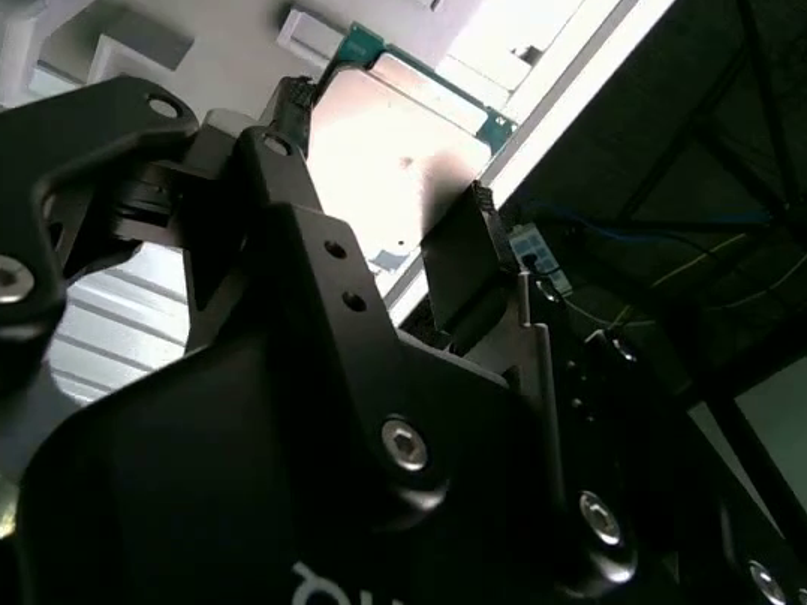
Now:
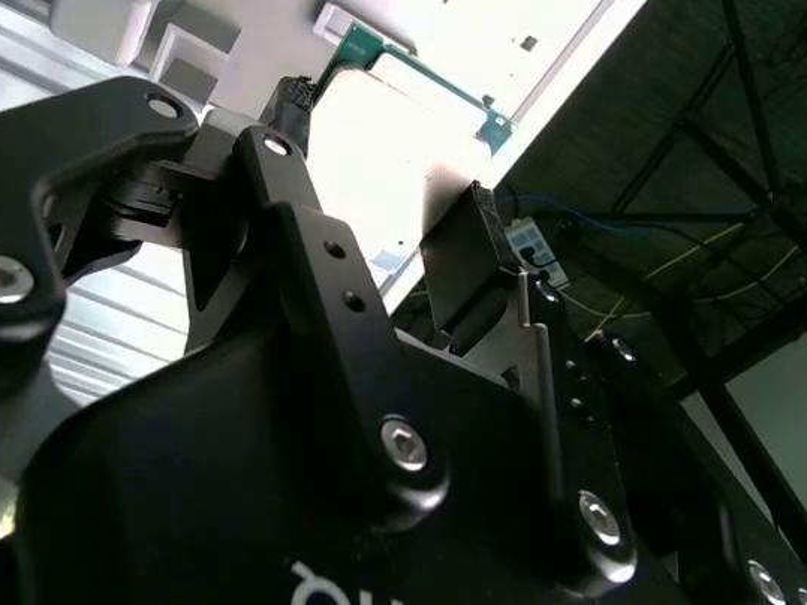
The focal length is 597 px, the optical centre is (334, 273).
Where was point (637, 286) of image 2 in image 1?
[642, 294]
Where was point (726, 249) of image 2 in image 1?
[736, 257]
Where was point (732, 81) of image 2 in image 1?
[746, 84]
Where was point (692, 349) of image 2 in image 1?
[700, 362]
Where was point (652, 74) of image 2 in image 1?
[661, 76]
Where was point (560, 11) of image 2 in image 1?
[569, 19]
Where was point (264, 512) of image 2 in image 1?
on the gripper
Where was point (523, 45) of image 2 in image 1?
[524, 57]
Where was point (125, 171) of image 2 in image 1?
on the gripper
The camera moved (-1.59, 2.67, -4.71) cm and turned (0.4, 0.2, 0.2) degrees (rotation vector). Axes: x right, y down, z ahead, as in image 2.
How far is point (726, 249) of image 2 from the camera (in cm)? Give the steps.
Match in image 1: (736, 257)
Lens distortion: small
Without the rotation = (736, 257) rotated by (-0.4, -0.2, -0.2) degrees = (733, 260)
Parallax in y = 260 - 249 = 11 px
Pixels from centre = 260 - 273 = -13 px
Depth = (focal length * move down - pixels from centre * move ahead) / parallax = (597 * 2.67 - (-13) * (-4.71)) / 11 = (1593.99 - 61.23) / 11 = 1532.76 / 11 = 139.3 cm
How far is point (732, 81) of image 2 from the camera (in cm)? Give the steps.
Match in image 1: (746, 84)
Lens distortion: small
Without the rotation = (746, 84) rotated by (-0.4, -0.2, -0.2) degrees = (741, 88)
Parallax in x = 741 - 732 = 9 px, too small to triangulate
Depth: about 115.5 cm
